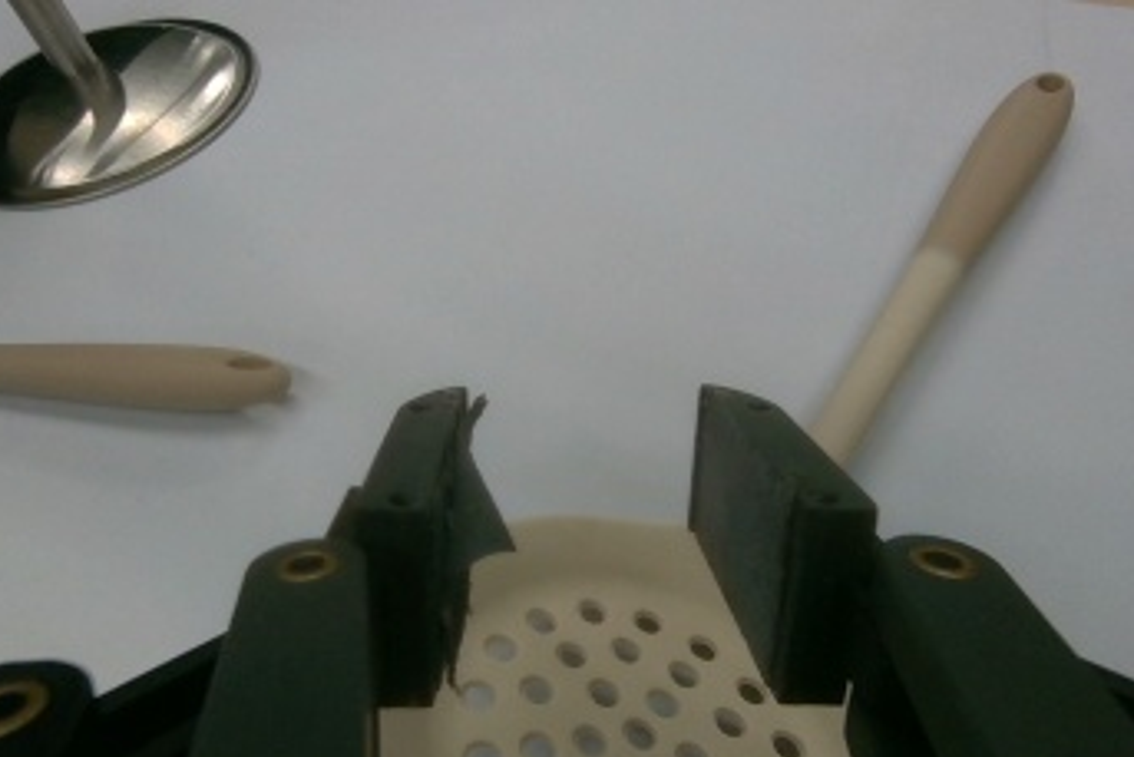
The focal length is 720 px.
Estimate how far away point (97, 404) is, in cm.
22.6
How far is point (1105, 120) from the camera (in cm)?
25.9
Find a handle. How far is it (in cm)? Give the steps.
Pixel: (127, 375)
Edge pixels: (54, 345), (54, 398)
Apparent size = 398 − 345 = 53 px
Physical size ≈ 1.6 cm
Distance from the camera = focal length × physical size ÷ apparent size = 720 × 1.6 ÷ 53 = 21.7 cm
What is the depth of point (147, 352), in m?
0.215
